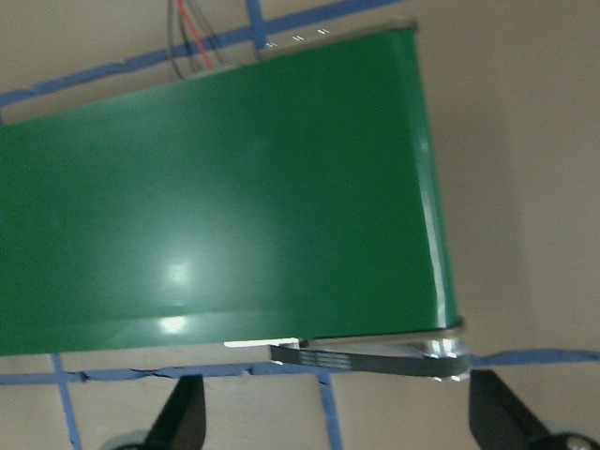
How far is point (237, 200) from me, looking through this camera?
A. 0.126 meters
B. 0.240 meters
B
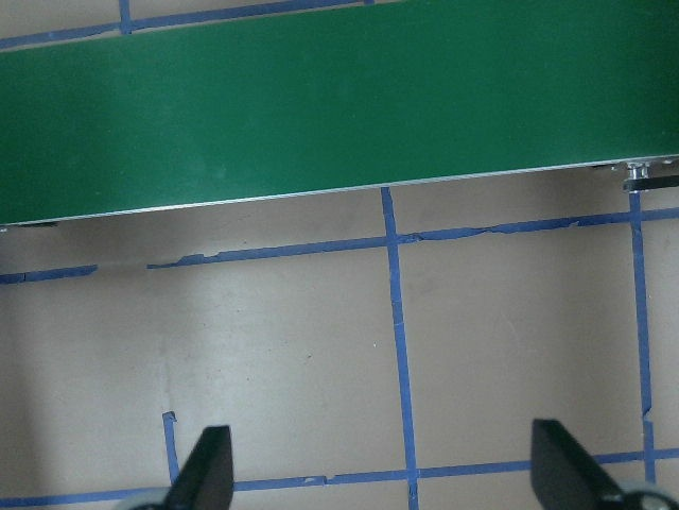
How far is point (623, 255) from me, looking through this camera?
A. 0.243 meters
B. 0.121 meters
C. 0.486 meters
C
